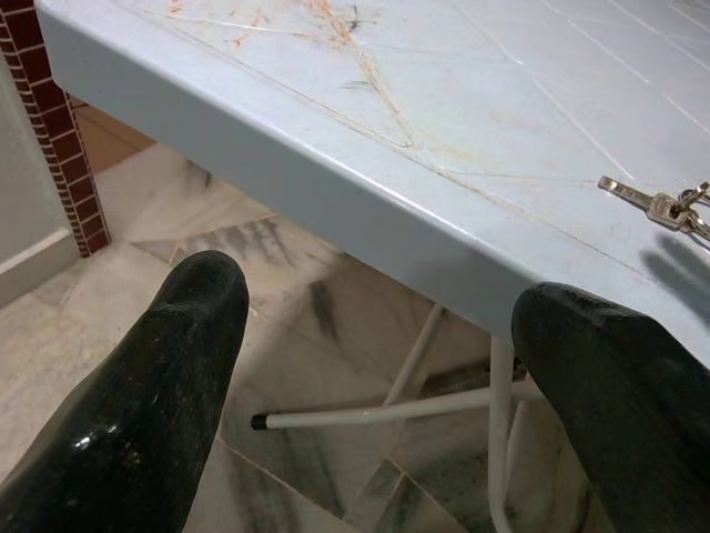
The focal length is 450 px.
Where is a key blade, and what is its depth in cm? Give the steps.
Location: (627, 193)
Endpoints: (599, 181), (650, 204)
Size in the image = sqrt((650 - 599)^2 + (204 - 181)^2) = 56 px
Actual size: about 2.6 cm
Distance = focal length * actual size / size in the image = 450 * 2.6 / 56 = 20.9 cm
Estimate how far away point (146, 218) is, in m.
1.03
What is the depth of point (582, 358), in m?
0.08
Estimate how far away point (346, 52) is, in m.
0.26
